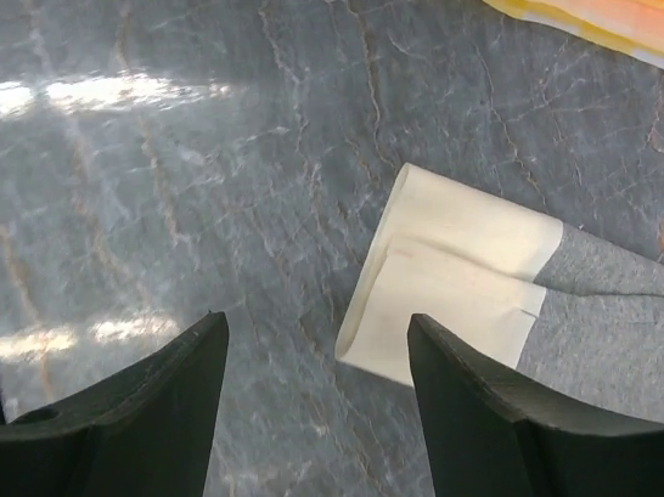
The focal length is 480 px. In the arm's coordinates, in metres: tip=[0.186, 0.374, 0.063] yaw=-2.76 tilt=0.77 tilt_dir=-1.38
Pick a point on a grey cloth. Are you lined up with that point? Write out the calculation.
Grey cloth: pixel (622, 339)
Spot straight below the gripper: (296, 292)
Gap right in the picture ≈ 0.156 m
Gap up in the picture ≈ -0.028 m
Picture right, in the arm's axes = (cos(yaw), sin(yaw)) = (cos(-2.76), sin(-2.76)) = (-0.928, -0.372)
Picture up, in the arm's axes = (-sin(yaw), cos(yaw)) = (0.372, -0.928)
Move = gap right · picture right + gap up · picture up = 0.156 · (-0.928, -0.372) + (-0.028) · (0.372, -0.928) = (-0.155, -0.032) m
Goal = tip + move = (0.186, 0.374) + (-0.155, -0.032) = (0.031, 0.342) m
Length of the move = √((-0.155)² + (-0.032)²) = 0.158 m
Lined up (within 0.02 m)? 0.158 ≥ 0.02, so no
